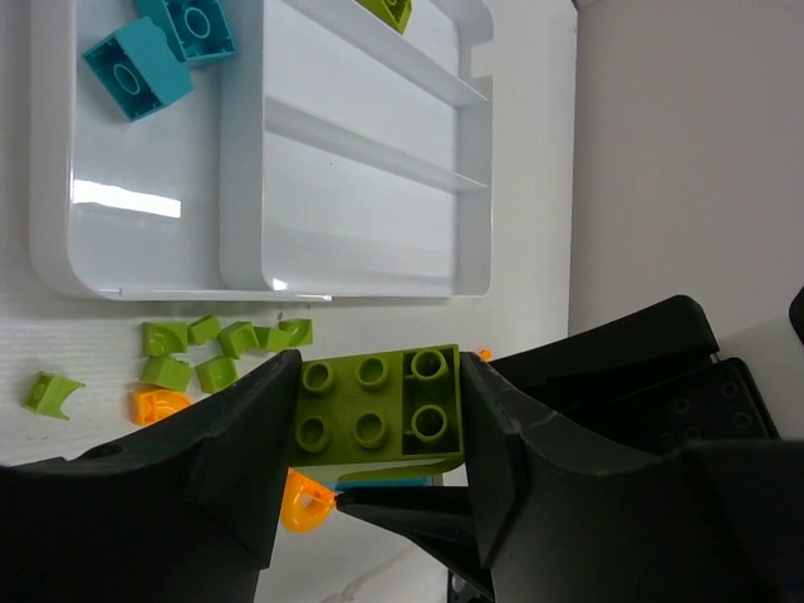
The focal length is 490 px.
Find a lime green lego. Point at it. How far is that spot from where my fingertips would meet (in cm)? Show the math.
Where the fingertips would meet: pixel (385, 362), depth ≈ 14.9 cm
Lime green lego: pixel (52, 388), depth ≈ 19.5 cm
Forward = object depth - fingertip depth = 19.5 - 14.9 = 4.6 cm
Right of the fingertips ≈ -13.5 cm
Down from the fingertips ≈ 1.6 cm
Distance = √(forward² + right² + down²) = √(4.6² + (-13.5)² + 1.6²) = 14.4 cm
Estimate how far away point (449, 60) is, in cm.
45.2
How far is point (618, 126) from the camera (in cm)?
76.4
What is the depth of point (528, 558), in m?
0.076
